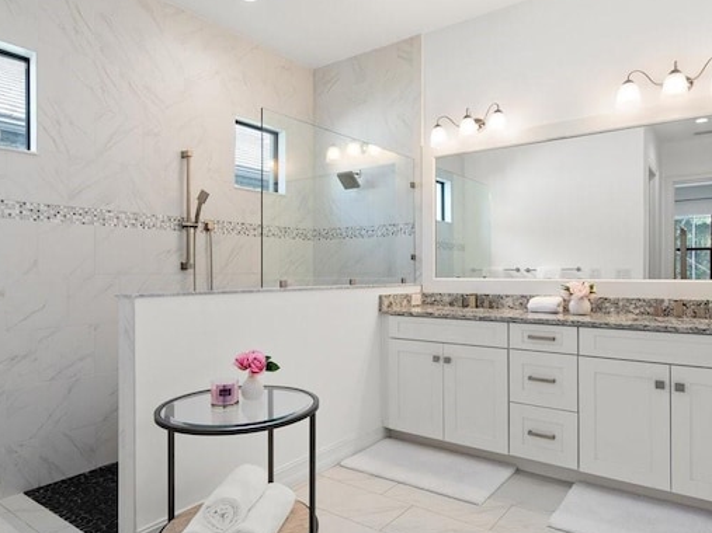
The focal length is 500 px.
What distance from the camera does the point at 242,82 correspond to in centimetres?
374

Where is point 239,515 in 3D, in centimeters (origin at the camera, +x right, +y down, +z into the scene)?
(-39, 83, 165)

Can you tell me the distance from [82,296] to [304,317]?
4.03 ft

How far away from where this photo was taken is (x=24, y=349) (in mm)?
2548

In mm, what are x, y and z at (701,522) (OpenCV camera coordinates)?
(1440, 1068, 1987)

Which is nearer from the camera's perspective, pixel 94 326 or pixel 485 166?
pixel 94 326

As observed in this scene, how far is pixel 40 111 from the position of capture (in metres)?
2.66

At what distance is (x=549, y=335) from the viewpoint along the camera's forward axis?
245 centimetres

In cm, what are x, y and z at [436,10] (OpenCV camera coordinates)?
(52, -165, 332)

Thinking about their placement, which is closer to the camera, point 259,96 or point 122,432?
point 122,432

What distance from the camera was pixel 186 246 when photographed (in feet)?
10.9

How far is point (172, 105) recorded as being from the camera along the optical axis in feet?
10.7

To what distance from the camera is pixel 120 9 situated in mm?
3032

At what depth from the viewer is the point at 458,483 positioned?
8.01ft

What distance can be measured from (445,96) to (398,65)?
498 millimetres

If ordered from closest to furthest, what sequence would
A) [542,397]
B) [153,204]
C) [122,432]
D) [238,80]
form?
[122,432] < [542,397] < [153,204] < [238,80]

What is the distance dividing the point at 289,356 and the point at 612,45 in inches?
98.1

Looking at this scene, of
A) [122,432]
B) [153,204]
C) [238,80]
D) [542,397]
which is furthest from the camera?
[238,80]

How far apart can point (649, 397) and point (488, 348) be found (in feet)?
2.60

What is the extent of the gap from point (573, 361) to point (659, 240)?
87 cm

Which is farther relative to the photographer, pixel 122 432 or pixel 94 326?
pixel 94 326

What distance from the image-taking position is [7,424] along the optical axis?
97.2 inches

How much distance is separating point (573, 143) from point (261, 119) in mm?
1885
